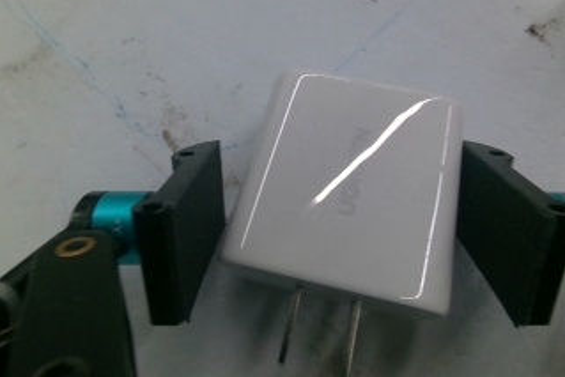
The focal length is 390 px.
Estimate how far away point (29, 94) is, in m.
0.124
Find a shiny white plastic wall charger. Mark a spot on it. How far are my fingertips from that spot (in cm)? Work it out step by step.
Where the fingertips would meet: at (335, 190), depth ≈ 11.4 cm
Shiny white plastic wall charger: at (340, 227), depth ≈ 8.0 cm
Forward = object depth − fingertip depth = 8.0 − 11.4 = -3.4 cm
Right of the fingertips ≈ -0.2 cm
Down from the fingertips ≈ 0.6 cm
Distance = √(forward² + right² + down²) = √((-3.4)² + (-0.2)² + 0.6²) = 3.5 cm
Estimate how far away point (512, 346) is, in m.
0.093
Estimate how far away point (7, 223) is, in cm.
10.6
